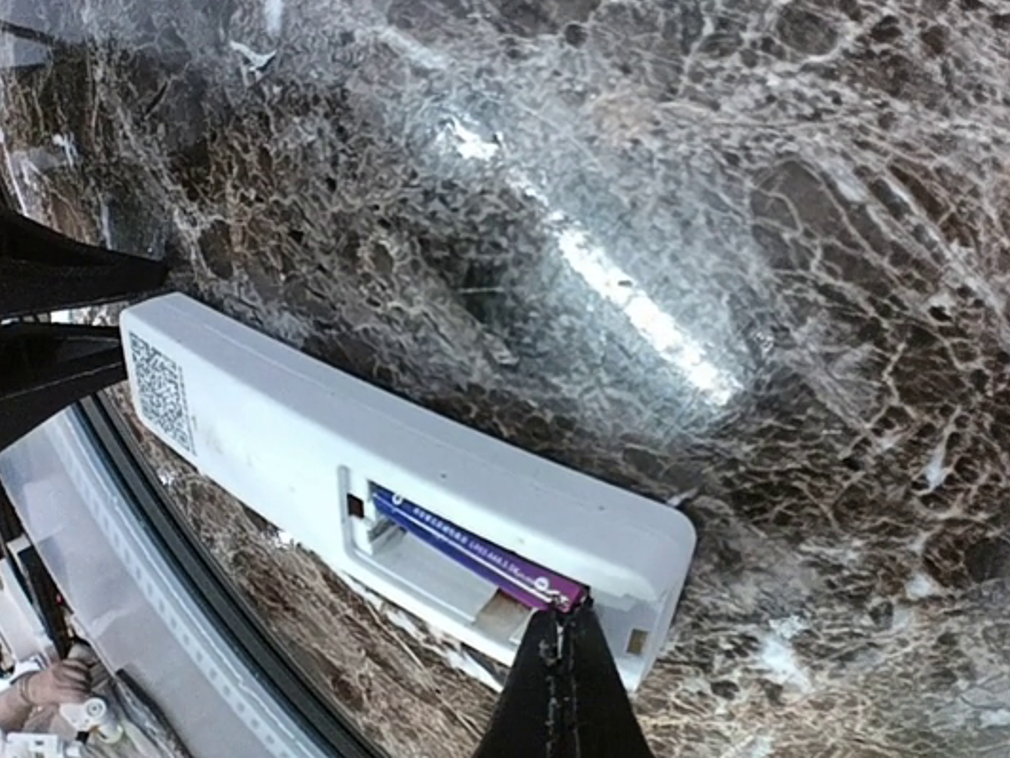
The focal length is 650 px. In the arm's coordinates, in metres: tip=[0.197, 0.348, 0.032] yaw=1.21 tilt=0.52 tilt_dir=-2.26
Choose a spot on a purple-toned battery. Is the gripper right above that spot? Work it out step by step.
Purple-toned battery: at (522, 578)
Spot straight below the gripper: (618, 563)
Gap right in the image ≈ -0.008 m
Gap up in the image ≈ 0.008 m (measured parallel to the ground, though from here the point appears below the landing spot)
Image right, in the arm's axes = (cos(yaw), sin(yaw)) = (cos(1.21), sin(1.21)) = (0.353, 0.936)
Image up, in the arm's axes = (-sin(yaw), cos(yaw)) = (-0.936, 0.353)
Move = gap right × image right + gap up × image up = -0.008 × (0.353, 0.936) + 0.008 × (-0.936, 0.353) = (-0.010, -0.005) m
Target = tip + move = (0.197, 0.348) + (-0.010, -0.005) = (0.187, 0.343) m
Distance to move = √((-0.010)² + (-0.005)²) = 0.011 m
Lined up (within 0.02 m)? 0.011 < 0.02, so yes
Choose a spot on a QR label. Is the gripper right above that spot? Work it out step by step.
QR label: at (154, 374)
Spot straight below the gripper: (618, 563)
Gap right in the image ≈ -0.114 m
Gap up in the image ≈ 0.022 m
Image right, in the arm's axes = (cos(yaw), sin(yaw)) = (cos(1.21), sin(1.21)) = (0.353, 0.936)
Image up, in the arm's axes = (-sin(yaw), cos(yaw)) = (-0.936, 0.353)
Move = gap right × image right + gap up × image up = -0.114 × (0.353, 0.936) + 0.022 × (-0.936, 0.353) = (-0.061, -0.099) m
Target = tip + move = (0.197, 0.348) + (-0.061, -0.099) = (0.136, 0.249) m
Distance to move = √((-0.061)² + (-0.099)²) = 0.116 m
Lined up (within 0.02 m)? 0.116 ≥ 0.02, so no
